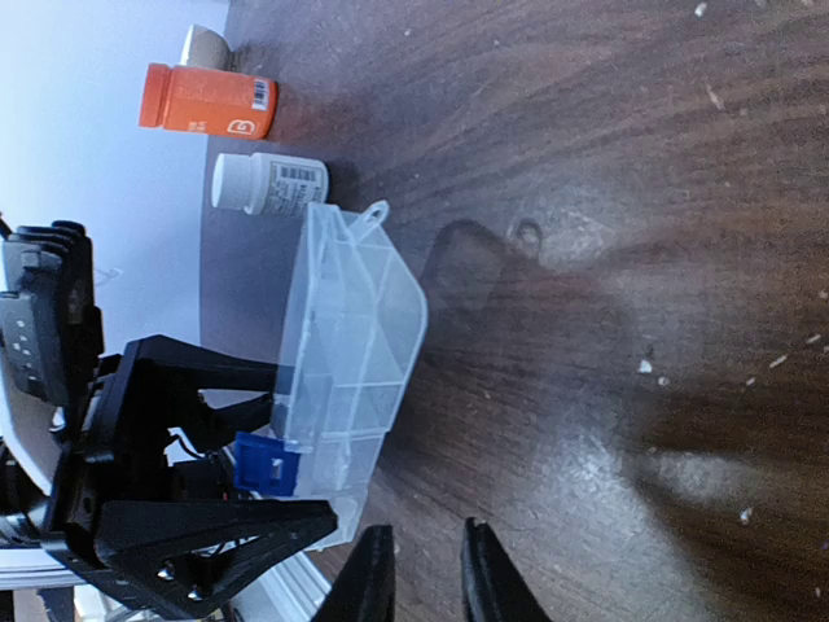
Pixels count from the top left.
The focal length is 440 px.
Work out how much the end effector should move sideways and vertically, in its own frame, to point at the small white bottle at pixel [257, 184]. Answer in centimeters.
left: 8.4 centimeters, then up: 6.2 centimeters
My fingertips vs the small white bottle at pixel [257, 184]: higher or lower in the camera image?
lower
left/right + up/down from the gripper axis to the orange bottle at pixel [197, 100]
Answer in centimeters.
left: 16.8 centimeters, then up: 11.9 centimeters
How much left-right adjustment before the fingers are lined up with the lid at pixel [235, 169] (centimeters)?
left: 9.5 centimeters
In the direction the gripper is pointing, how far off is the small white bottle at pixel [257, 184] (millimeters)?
about 149 millimeters
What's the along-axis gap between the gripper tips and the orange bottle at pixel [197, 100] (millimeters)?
about 247 millimeters
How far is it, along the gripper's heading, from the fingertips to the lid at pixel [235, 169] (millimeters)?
about 147 millimeters
